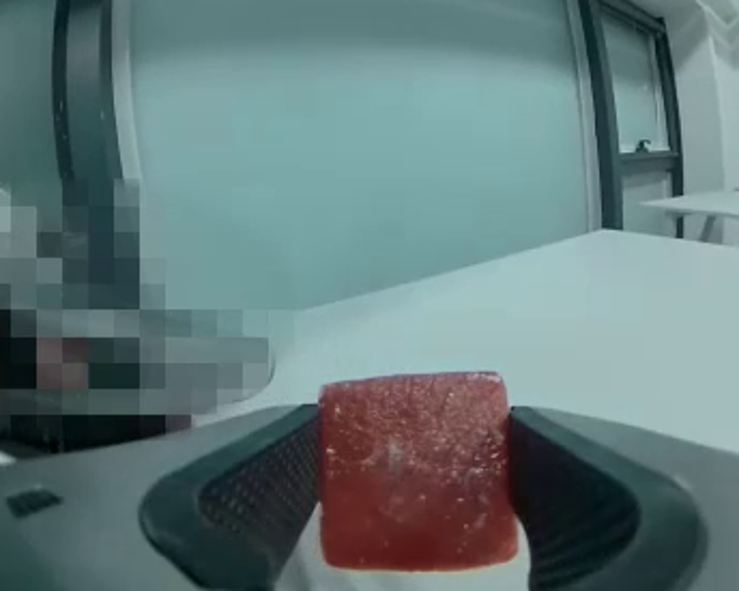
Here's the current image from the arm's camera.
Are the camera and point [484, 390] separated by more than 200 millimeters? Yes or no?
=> No
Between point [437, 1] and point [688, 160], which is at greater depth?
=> Point [688, 160]
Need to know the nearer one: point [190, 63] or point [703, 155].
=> Point [190, 63]
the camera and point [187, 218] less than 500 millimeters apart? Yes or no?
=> No
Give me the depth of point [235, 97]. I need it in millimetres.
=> 650 millimeters
